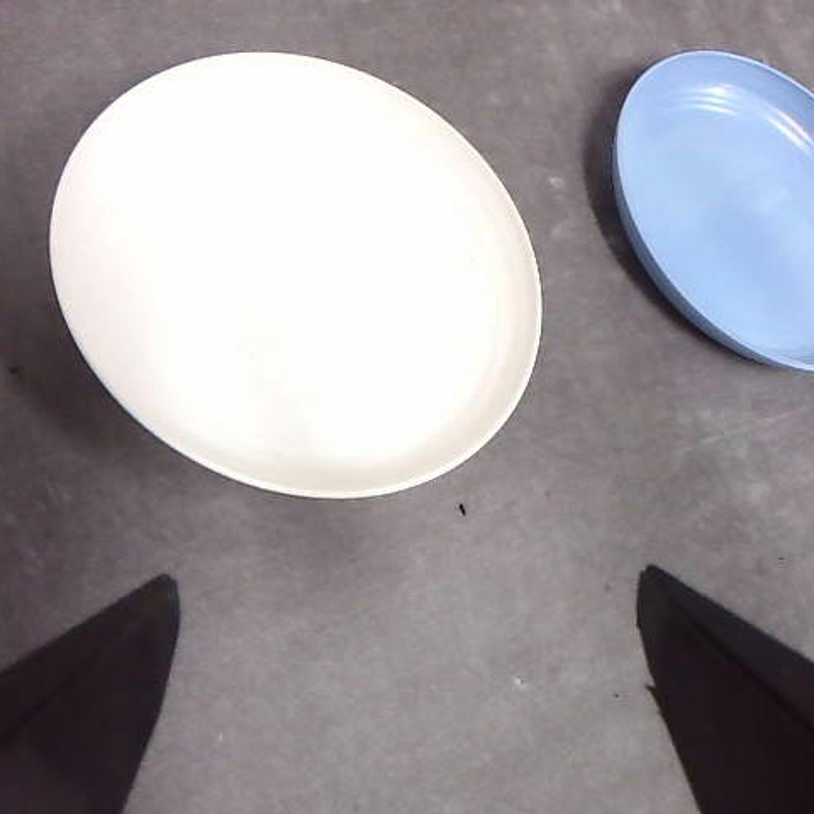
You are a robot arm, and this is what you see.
Q: Can you estimate how wide the white plate located at (294, 272) actually is in centimetres? Answer in JSON.
A: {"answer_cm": 20.0}
Q: The blue plate located at (763, 207) is how far from the camera in centimetres? Answer in JSON.
A: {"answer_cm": 45.8}
Q: How far off is the white plate located at (294, 272) from whoever took this picture in centimetres? Answer in JSON.
A: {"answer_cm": 33.9}
